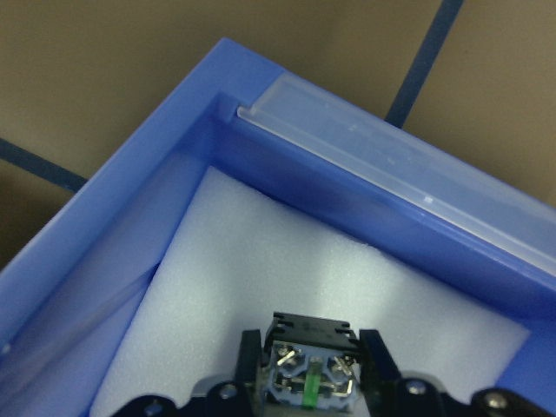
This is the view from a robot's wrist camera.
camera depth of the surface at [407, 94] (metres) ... 0.210
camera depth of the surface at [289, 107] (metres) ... 0.153
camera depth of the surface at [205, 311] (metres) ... 0.193
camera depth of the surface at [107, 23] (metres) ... 0.207
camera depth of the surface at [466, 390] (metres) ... 0.196
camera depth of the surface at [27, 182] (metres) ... 0.215
